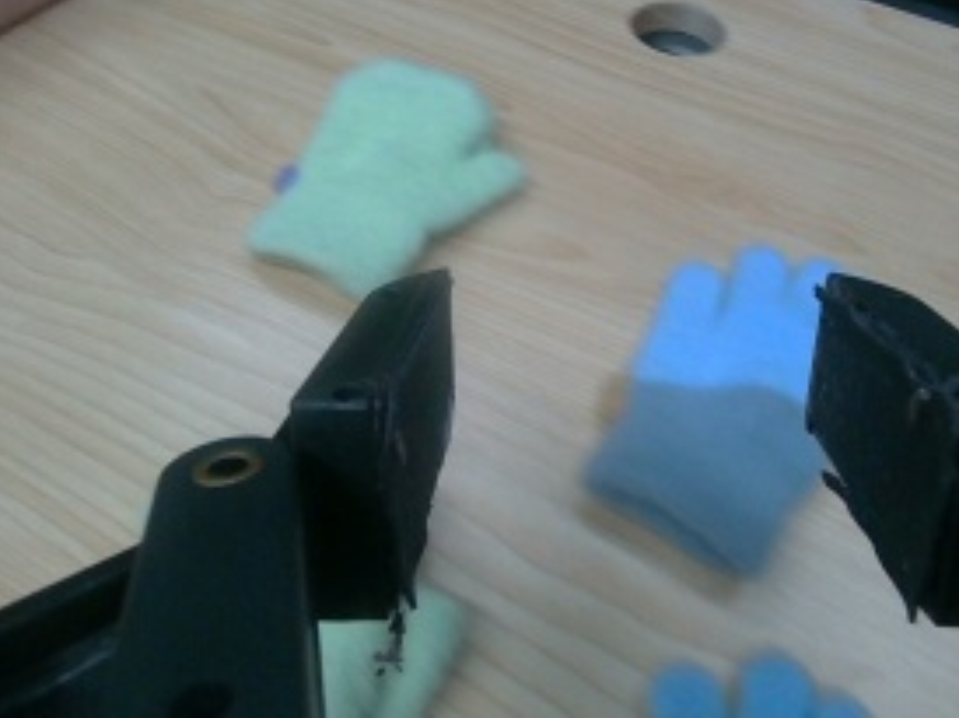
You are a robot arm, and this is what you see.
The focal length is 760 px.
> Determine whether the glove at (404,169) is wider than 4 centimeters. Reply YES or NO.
YES
